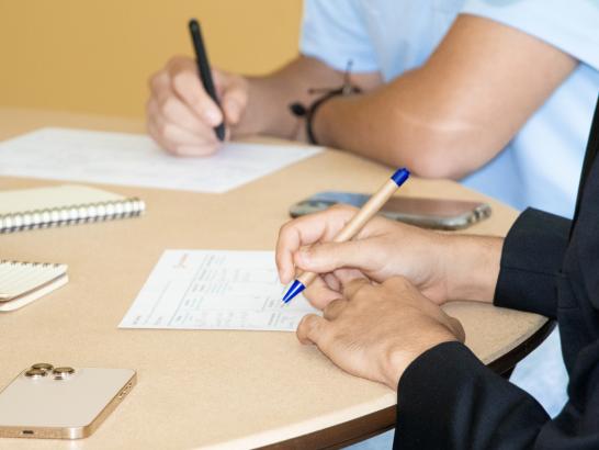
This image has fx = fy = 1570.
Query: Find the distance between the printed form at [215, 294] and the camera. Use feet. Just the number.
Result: 3.6
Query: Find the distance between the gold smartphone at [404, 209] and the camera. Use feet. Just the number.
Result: 4.3
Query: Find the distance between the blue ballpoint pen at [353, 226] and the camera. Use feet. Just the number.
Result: 3.7
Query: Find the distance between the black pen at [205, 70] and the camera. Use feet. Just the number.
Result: 5.1
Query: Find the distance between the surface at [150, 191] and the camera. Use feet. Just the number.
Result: 4.5
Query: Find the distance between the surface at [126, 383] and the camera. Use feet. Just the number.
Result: 3.1
